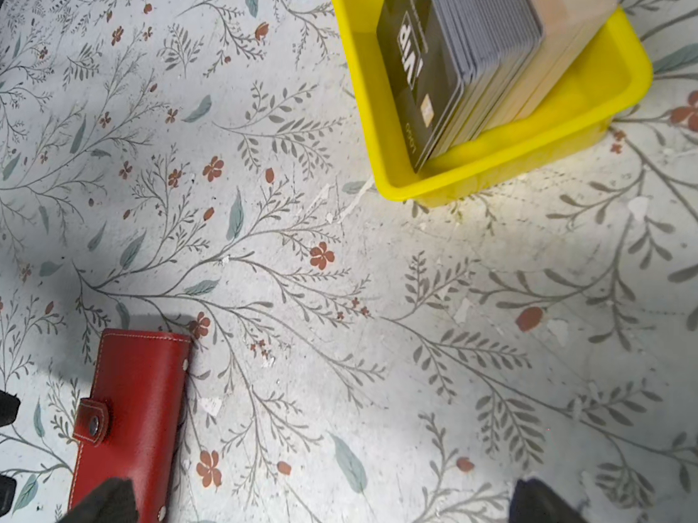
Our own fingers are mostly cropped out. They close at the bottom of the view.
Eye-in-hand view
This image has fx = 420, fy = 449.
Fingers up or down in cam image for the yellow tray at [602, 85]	up
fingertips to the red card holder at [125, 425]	177 mm
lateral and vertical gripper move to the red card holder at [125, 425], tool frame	111 mm to the left, 88 mm down
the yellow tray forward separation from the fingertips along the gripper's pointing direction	106 mm
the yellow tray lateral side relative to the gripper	right
